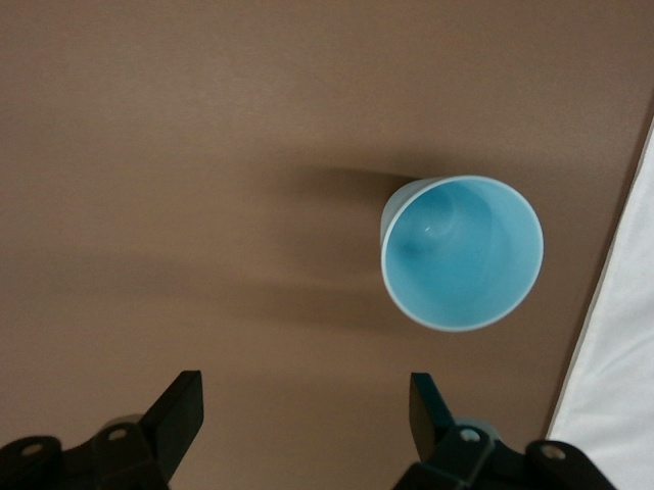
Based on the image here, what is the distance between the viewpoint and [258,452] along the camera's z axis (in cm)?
31.8

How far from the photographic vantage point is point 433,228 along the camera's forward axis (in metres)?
0.269

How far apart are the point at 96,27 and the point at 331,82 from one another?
5.69 inches

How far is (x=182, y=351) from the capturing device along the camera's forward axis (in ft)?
0.962

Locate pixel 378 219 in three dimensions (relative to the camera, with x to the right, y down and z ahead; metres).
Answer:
(0.033, -0.020, 0.269)

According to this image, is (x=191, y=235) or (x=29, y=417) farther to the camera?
(x=29, y=417)

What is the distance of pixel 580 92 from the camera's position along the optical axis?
248 mm

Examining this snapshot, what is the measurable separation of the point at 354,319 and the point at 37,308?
229 millimetres

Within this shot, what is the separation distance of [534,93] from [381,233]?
0.134m

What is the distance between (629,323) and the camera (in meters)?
0.290

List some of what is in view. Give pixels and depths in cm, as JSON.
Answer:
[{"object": "blue cup", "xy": [461, 252], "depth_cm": 25.7}]

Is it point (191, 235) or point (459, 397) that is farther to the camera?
point (459, 397)

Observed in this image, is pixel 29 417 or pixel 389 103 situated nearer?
pixel 389 103

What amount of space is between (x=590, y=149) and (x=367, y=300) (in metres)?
0.179

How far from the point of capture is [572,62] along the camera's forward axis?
0.799 ft

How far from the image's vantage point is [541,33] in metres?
0.239

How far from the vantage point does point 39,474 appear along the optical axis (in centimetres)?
9.4

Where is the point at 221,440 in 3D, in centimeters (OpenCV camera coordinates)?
(-8.7, 15.3, 31.4)
